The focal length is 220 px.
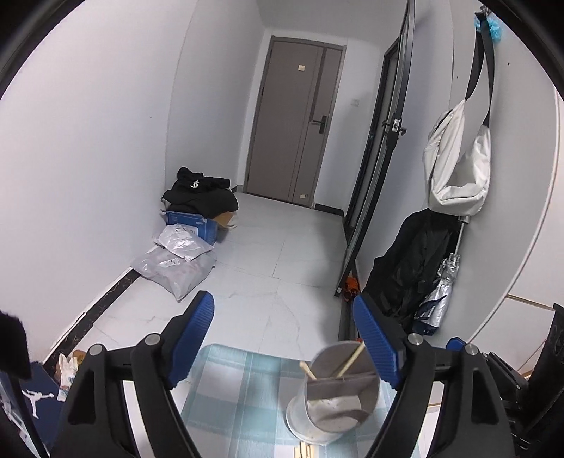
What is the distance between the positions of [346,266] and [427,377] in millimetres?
1126

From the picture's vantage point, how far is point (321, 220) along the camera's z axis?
2330 millimetres

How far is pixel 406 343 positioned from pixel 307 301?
45.54 inches

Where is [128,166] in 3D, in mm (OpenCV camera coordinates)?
(-725, -351, 802)

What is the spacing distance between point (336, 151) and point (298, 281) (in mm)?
1637

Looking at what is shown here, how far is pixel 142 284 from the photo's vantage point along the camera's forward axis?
101.1 centimetres

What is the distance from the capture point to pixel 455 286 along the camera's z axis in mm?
437

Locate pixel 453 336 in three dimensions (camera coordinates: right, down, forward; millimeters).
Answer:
(440, 246, 383)

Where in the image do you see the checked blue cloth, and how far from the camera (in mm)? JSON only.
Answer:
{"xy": [240, 388], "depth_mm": 329}

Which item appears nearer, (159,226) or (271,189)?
(159,226)

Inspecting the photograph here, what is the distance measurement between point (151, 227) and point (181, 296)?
0.478 metres

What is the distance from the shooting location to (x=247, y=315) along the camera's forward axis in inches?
40.24

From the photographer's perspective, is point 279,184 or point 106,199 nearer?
point 106,199

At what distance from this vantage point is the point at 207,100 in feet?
4.275

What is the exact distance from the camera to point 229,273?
127.9 centimetres

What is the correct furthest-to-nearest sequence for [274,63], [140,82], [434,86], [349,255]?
1. [274,63]
2. [349,255]
3. [140,82]
4. [434,86]

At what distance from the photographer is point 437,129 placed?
382 millimetres

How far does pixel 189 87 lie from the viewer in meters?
1.016
